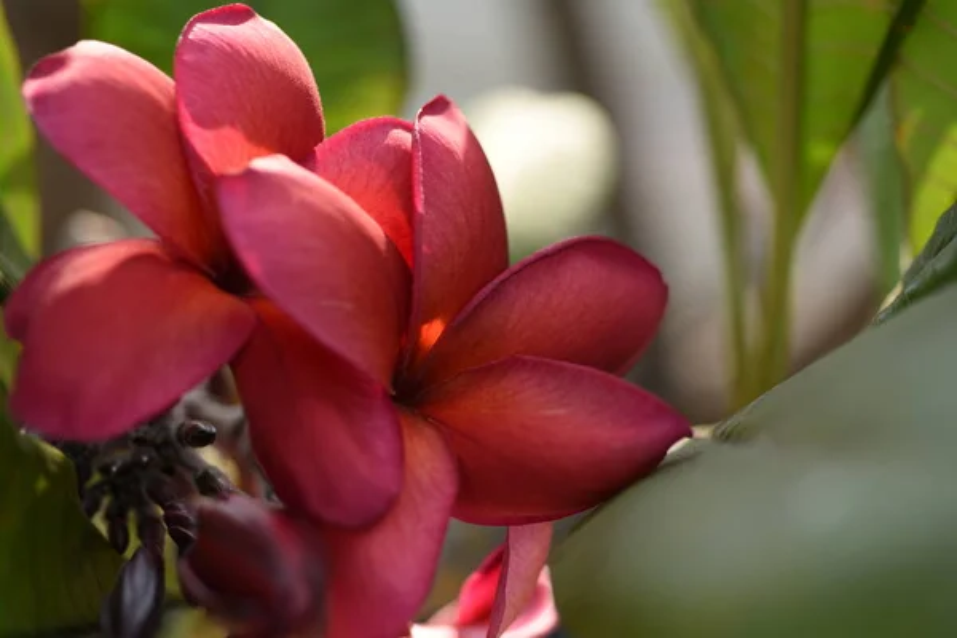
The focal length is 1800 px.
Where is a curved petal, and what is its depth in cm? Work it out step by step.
Position in the image: (546, 437)
Edge pixels: (450, 441), (689, 431)
Size in pixels = √((689 - 450)² + (441 - 431)²) = 239 px
Actual size ≈ 3.7 cm
Depth = focal length × actual size / size in pixels = 1800 × 3.7 / 239 = 27.9 cm
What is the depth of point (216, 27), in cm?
28.1
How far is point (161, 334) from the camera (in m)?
0.259
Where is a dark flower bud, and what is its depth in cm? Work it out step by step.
Position in the image: (254, 568)
Edge pixels: (196, 519), (319, 621)
Size in pixels = √((319 - 196)² + (621 - 519)²) = 160 px
Actual size ≈ 2.3 cm
Depth = focal length × actual size / size in pixels = 1800 × 2.3 / 160 = 25.9 cm
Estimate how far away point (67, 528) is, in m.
0.301
